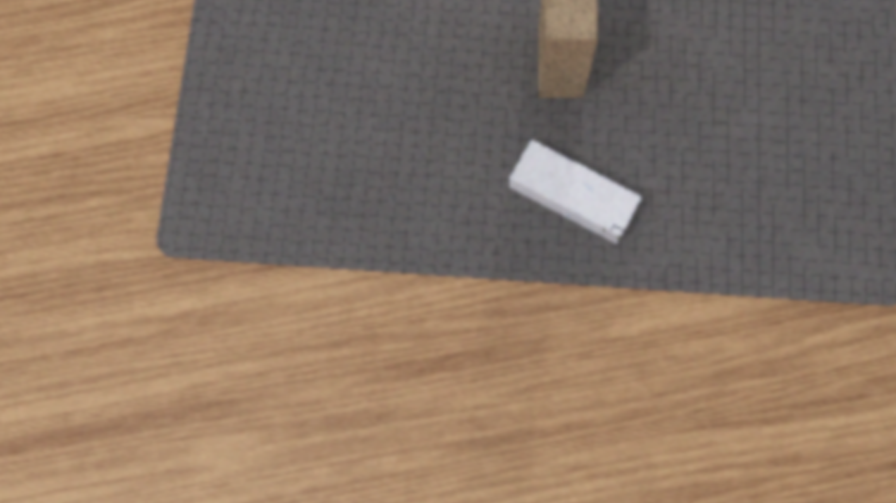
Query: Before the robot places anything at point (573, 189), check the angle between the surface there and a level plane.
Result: 0 deg.
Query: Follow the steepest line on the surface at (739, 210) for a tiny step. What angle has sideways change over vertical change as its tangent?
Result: 90 deg.
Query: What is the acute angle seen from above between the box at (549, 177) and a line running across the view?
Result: 29 deg.
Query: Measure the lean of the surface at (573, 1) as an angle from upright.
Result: 90 deg.
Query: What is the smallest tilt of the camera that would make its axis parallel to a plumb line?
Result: 11 deg.
